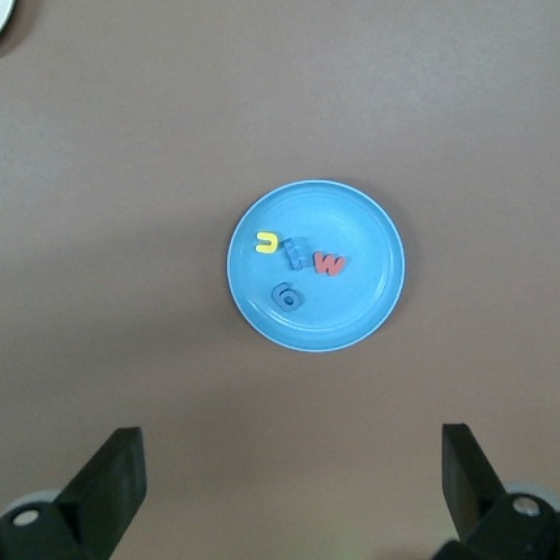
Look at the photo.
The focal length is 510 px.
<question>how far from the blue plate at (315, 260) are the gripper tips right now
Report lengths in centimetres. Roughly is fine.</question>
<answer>42 centimeters</answer>
